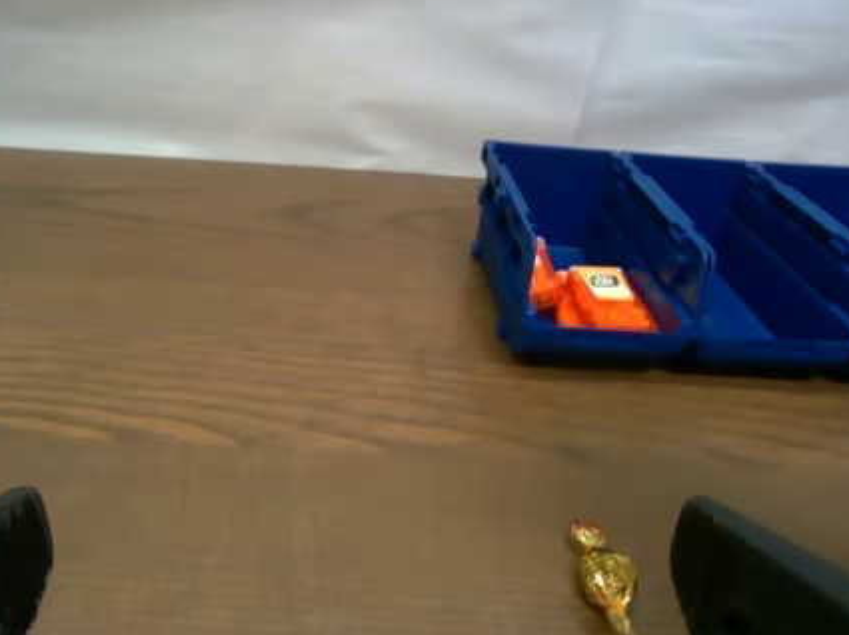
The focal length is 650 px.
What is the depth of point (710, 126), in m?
0.573
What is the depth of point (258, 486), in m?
0.302
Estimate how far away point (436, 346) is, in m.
0.399
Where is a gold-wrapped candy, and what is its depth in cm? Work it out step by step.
Pixel: (608, 572)
Edge pixels: (585, 597), (629, 559)
Span in the image = √((629 - 585)² + (597 - 559)²) = 58 px
True span ≈ 2.5 cm
Distance = focal length × true span / span in the image = 650 × 2.5 / 58 = 28.0 cm
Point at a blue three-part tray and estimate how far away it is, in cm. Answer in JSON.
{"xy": [782, 256], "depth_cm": 42.4}
